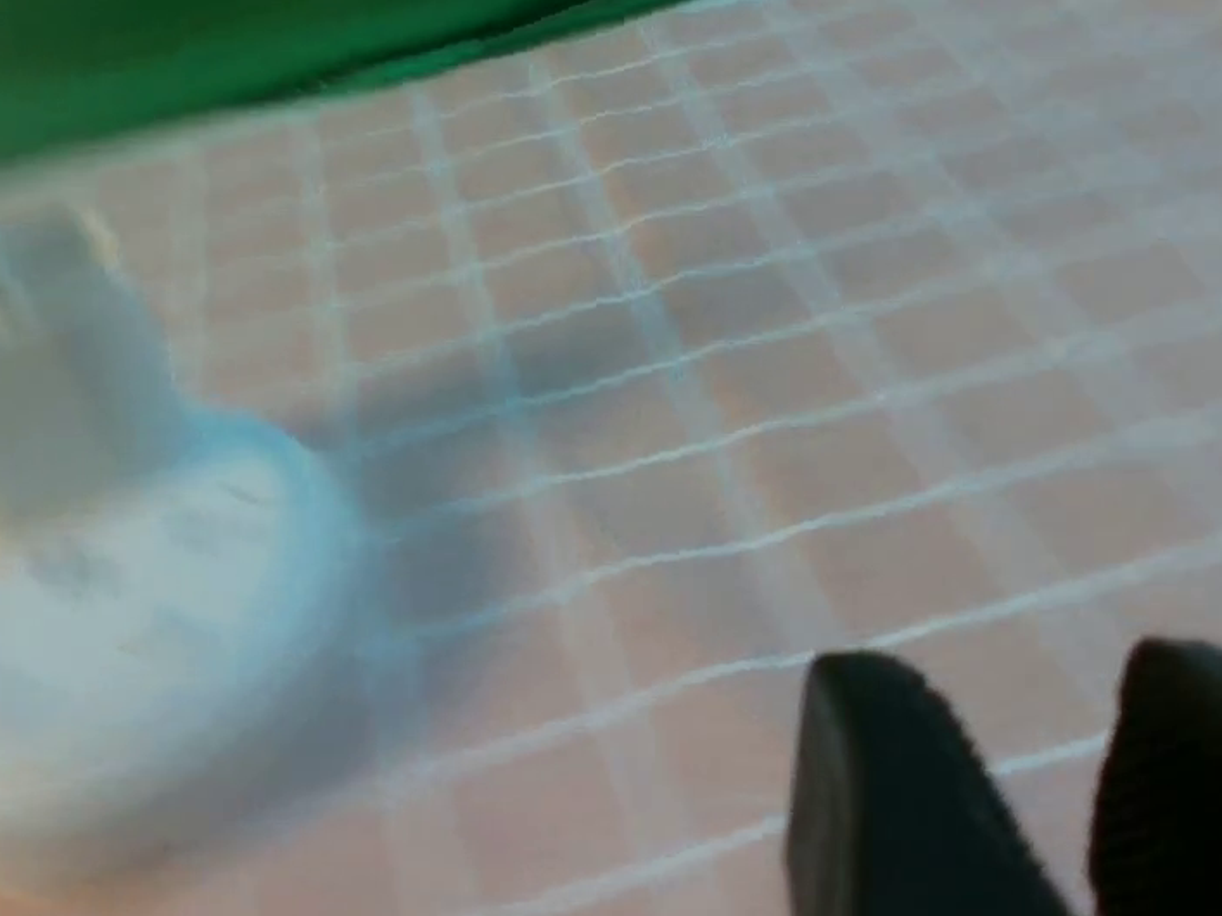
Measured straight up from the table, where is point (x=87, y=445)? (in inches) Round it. approximately 2 inches
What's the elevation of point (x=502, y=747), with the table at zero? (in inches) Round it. approximately 0 inches
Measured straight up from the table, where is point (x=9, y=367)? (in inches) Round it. approximately 3 inches
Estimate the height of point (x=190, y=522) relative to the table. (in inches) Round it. approximately 1 inch
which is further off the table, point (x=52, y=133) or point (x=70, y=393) point (x=70, y=393)
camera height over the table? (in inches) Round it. approximately 10 inches
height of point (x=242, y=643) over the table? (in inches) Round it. approximately 1 inch
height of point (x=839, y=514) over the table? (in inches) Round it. approximately 0 inches
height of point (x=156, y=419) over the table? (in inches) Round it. approximately 2 inches
